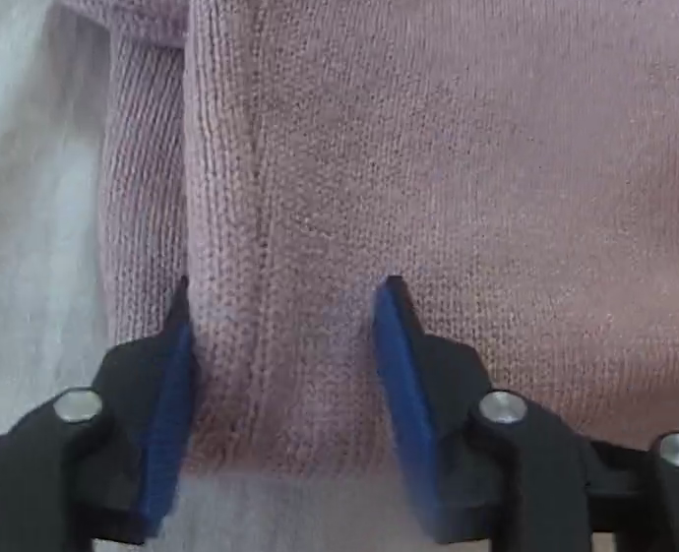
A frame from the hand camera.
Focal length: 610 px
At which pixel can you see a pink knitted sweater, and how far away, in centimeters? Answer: (488, 95), 15.0 centimeters
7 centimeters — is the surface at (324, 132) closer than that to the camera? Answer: No.
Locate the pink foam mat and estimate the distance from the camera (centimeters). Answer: This photo doesn't show any pink foam mat.
